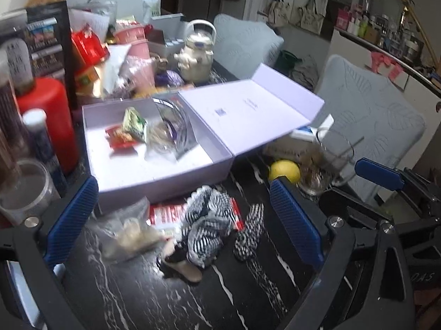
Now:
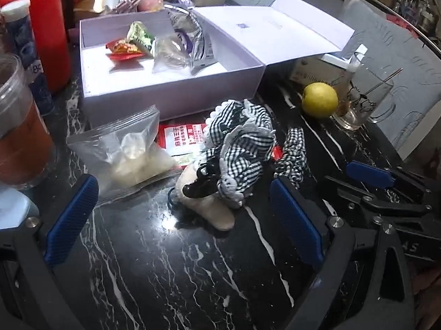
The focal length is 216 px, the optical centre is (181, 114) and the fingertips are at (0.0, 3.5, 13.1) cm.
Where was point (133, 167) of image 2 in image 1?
[132, 241]
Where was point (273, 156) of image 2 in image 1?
[237, 228]
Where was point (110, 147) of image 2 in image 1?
[116, 228]
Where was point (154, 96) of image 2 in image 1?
[145, 188]
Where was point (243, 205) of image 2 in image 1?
[209, 264]
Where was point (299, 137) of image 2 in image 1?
[258, 213]
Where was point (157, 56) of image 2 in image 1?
[149, 142]
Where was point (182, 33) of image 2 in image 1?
[168, 123]
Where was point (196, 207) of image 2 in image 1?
[175, 267]
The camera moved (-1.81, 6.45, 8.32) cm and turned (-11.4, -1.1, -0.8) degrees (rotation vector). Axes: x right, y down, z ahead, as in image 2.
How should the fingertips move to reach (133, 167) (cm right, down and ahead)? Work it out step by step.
In image 1: (132, 241)
Lens distortion: too large to triangulate
Depth ~ 17.6 cm
Right of the camera ~ -4.1 cm
Down from the camera ~ 4.5 cm
From the fingertips = (right, down, depth) - fingertips = (-4.1, 4.5, 17.6) - (0.0, 3.5, 13.1) = (-4.1, 1.0, 4.5) cm
Between the fingers? no
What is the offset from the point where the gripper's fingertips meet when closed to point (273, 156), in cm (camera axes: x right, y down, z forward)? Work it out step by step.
In image 1: (237, 228)
Lens distortion: large, but it mostly cancels out here
Corrected for the turn = (237, 228) rotated by (11.4, 1.1, 0.8) degrees = (236, 179)
Parallax in x = 236 - 273 = -37 px
Pixels from centre = 236 - 181 = 55 px
Depth = (focal length * move right - pixels from centre * move ahead) / parallax = (216 * (-1.81) - 55 * 8.32) / (-37) = (-390.96 - 457.6) / (-37) = -848.56 / (-37) = 22.9 cm
Right of the camera ~ 10.5 cm
Down from the camera ~ 4.9 cm
From the fingertips = (right, down, depth) - fingertips = (10.5, 4.9, 22.9) - (0.0, 3.5, 13.1) = (10.5, 1.4, 9.8) cm
Between the fingers? no
